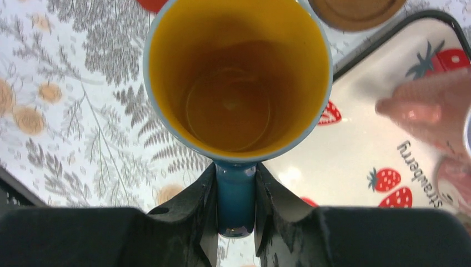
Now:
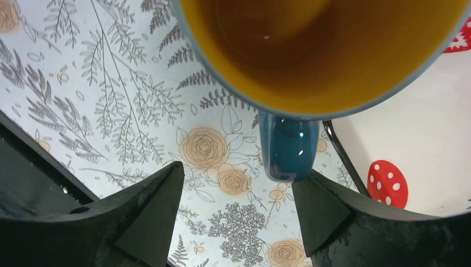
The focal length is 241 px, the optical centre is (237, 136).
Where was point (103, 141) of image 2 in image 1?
[99, 201]
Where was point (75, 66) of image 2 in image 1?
[80, 151]
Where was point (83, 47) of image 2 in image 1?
[86, 139]
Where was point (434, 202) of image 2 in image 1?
hidden
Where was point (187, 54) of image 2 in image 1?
[156, 138]
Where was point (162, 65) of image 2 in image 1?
[140, 146]
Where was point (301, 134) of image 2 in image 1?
moved
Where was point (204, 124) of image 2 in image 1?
[172, 183]
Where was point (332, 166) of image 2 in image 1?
hidden
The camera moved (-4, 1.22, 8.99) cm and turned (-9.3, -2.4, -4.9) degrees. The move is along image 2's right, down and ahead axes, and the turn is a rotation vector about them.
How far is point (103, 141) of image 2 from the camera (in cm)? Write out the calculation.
Same point in image 1: (99, 201)
Lens distortion: small
With the camera's turn undone = (99, 201) rotated by (9.3, 2.4, 4.9) degrees = (112, 149)
Shift in x = 112 - 103 = 9 px, too small to triangulate
Estimated depth ~ 20.3 cm
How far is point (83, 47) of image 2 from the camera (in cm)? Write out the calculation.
Same point in image 1: (86, 139)
Lens distortion: small
With the camera's turn undone = (86, 139) rotated by (9.3, 2.4, 4.9) degrees = (99, 88)
Shift in y = 88 - 47 = 41 px
Pixels from centre = 88 - 136 = -48 px
Depth = (focal length * move down - pixels from centre * move ahead) / shift = (241 * 1.22 - (-48) * 8.99) / 41 = (294.02 - (-431.52)) / 41 = 725.54 / 41 = 17.7 cm
